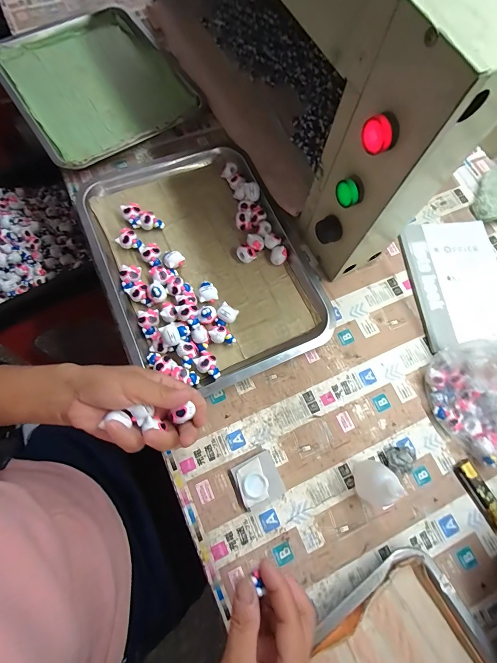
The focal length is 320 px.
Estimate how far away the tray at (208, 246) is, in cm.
44.0
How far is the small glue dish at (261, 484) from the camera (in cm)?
36.7
